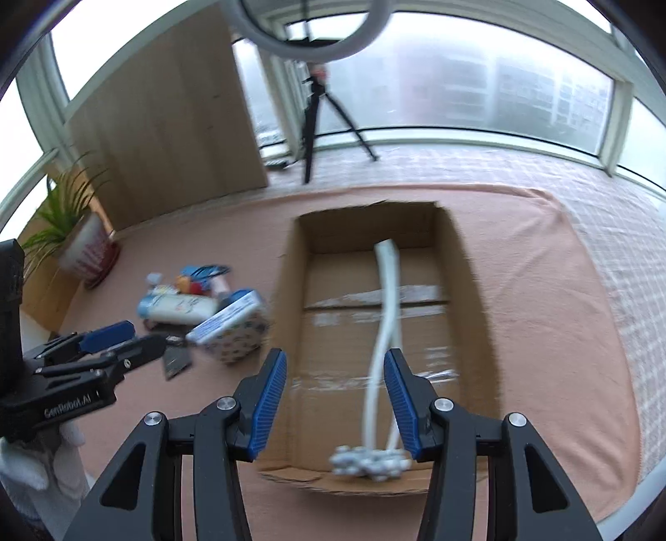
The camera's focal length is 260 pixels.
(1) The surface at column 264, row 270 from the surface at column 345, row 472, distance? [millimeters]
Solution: About 259 millimeters
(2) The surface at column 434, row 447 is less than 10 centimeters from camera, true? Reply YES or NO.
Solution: YES
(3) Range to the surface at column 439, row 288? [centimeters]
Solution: About 26.1 centimeters
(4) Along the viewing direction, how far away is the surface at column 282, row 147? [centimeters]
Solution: About 52.8 centimeters
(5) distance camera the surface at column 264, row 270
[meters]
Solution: About 0.331 meters
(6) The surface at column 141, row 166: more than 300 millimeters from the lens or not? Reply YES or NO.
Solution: YES
